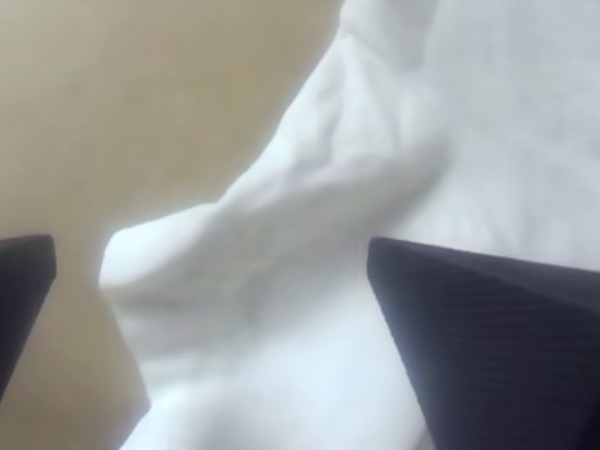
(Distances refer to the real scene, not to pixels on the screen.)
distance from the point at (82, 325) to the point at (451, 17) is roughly 153 mm
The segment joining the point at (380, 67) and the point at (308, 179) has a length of 41 mm.
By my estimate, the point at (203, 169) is 147 mm from the camera.
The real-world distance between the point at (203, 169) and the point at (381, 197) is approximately 54 mm.
